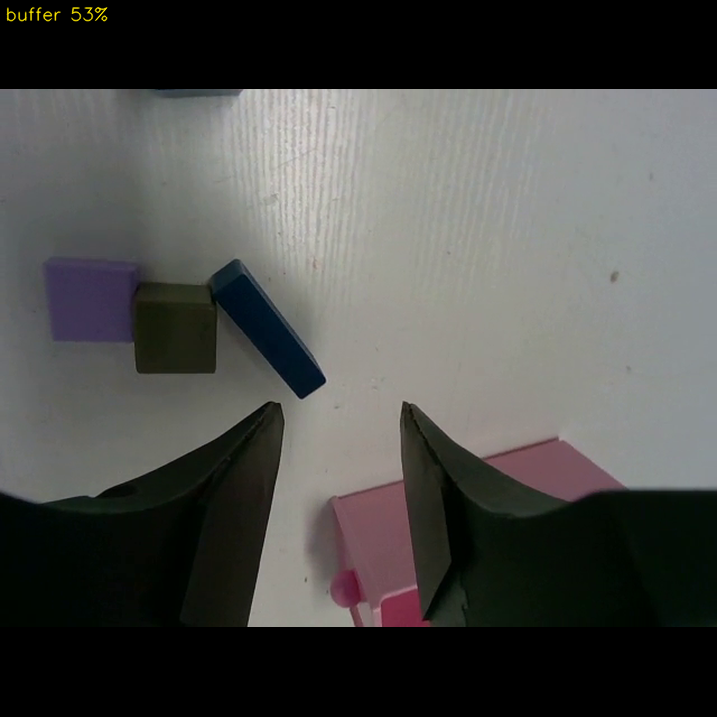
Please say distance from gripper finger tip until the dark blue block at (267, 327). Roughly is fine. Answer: 49 millimeters, roughly.
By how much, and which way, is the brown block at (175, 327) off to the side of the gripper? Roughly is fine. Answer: That's 62 millimeters to the left.
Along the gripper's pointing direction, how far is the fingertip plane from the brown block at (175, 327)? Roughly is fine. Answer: The brown block at (175, 327): 32 millimeters.
